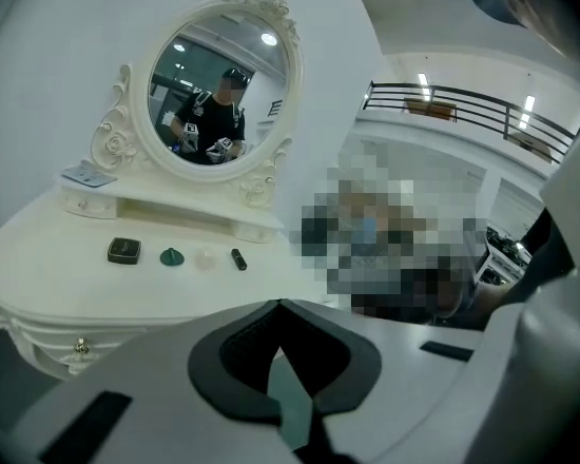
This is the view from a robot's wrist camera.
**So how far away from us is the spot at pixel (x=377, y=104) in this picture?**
about 2.478 m

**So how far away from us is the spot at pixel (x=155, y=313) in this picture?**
about 0.197 m

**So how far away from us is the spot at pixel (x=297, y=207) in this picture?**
about 0.818 m

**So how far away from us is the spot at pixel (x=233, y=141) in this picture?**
about 0.500 m

